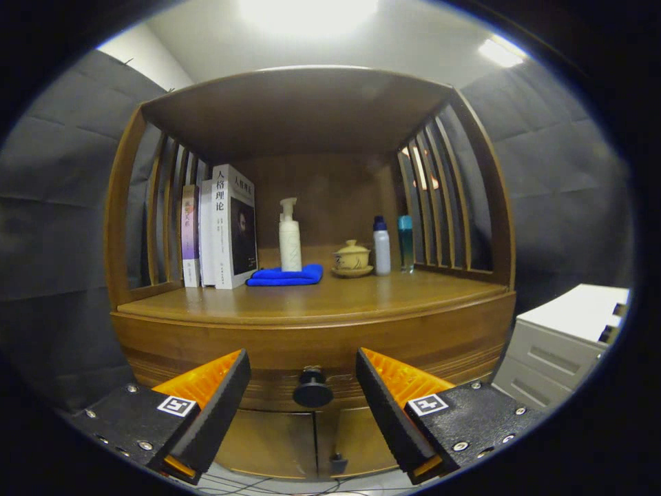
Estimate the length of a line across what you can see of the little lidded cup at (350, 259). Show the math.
Real size ≈ 7.0 cm
Edge pixels: (334, 259), (369, 259)
Apparent size = 369 - 334 = 35 px
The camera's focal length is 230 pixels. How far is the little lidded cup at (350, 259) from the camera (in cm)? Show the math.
Distance = focal length * real size / apparent size = 230 * 7.0 / 35 = 46.0 cm
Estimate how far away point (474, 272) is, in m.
0.273
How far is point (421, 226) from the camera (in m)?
0.453
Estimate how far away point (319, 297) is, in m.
0.284
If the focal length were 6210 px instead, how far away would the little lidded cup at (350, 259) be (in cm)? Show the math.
Distance = focal length * real size / apparent size = 6210 * 7.0 / 35 = 1242.0 cm
